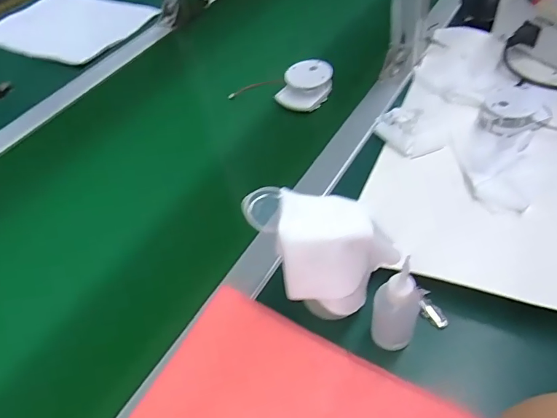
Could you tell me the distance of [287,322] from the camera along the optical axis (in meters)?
0.399

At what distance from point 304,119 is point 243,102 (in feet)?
0.320

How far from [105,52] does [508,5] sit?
65.8cm

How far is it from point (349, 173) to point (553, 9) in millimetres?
363

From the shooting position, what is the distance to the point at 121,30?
94.7cm

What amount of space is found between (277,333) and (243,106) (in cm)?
36.8

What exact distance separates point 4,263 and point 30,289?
0.053 metres

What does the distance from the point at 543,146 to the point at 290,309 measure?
0.351 m

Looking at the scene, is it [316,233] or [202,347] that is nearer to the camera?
[316,233]

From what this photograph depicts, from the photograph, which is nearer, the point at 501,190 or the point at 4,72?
the point at 501,190

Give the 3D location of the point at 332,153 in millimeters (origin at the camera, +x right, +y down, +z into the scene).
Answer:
(69, -71, 561)

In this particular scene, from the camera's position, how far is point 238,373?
379mm

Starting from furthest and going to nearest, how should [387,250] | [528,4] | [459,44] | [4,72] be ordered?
[4,72] > [459,44] > [528,4] > [387,250]

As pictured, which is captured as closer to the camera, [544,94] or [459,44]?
[544,94]

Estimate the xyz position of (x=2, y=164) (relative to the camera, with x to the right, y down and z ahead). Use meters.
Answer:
(-0.372, -0.060, 0.636)

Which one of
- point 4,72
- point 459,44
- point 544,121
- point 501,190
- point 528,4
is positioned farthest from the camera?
point 4,72

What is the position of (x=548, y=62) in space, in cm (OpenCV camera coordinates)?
(38.4, -20.8, 60.4)

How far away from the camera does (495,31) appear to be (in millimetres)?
652

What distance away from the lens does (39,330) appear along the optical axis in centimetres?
69.1

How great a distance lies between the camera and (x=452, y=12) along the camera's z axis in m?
0.753

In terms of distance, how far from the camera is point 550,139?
49.7 centimetres

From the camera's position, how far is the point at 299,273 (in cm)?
35.0

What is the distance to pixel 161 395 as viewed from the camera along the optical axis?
0.368m
